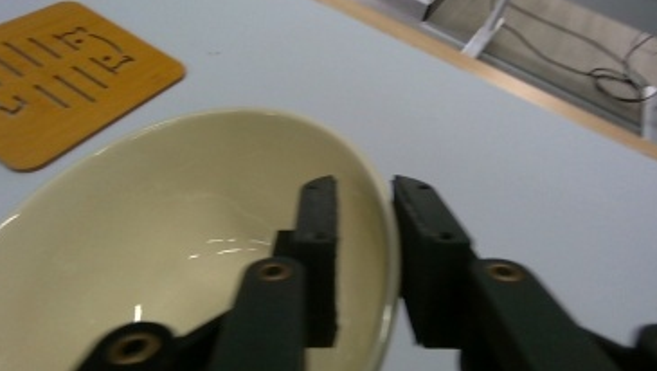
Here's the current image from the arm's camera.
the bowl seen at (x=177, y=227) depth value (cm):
18.6
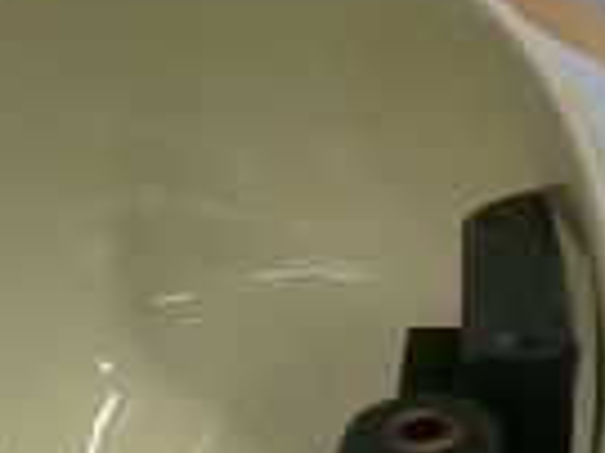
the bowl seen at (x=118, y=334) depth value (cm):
18.3
